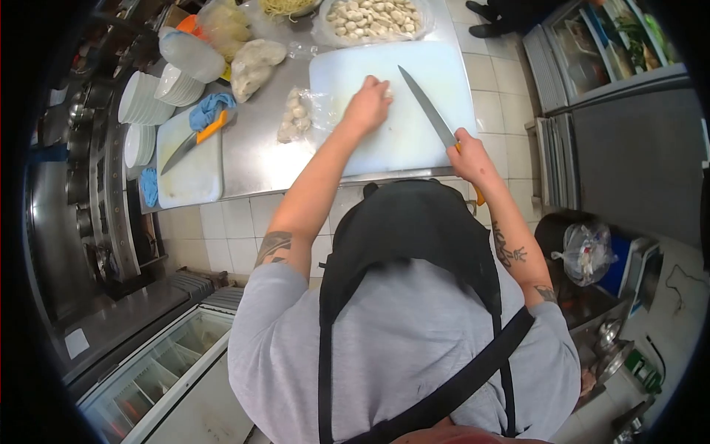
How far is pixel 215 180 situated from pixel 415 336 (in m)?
0.653

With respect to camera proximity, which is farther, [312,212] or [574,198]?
[574,198]

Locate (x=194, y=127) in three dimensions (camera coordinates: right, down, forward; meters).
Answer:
(-0.535, -0.276, 0.489)

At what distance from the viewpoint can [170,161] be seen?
539 mm

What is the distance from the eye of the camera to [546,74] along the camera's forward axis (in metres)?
0.801

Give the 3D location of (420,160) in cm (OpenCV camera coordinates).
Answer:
(11.2, -13.4, 50.0)

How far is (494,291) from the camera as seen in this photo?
0.684 ft

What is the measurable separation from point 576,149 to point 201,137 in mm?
1528

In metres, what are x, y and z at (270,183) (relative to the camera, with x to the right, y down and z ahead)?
(-0.274, -0.097, 0.572)

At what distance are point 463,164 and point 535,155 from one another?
1.127 metres

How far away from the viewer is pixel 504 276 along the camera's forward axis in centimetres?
22.9

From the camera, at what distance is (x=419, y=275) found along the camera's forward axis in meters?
0.234

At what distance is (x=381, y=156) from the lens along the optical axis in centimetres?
50.4

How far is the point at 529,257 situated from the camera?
1.076 ft

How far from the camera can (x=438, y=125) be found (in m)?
0.459

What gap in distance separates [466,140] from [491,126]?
109.1 centimetres

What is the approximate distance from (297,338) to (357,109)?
383mm

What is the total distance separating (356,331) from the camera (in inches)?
7.00

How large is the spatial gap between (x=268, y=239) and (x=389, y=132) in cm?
34.9
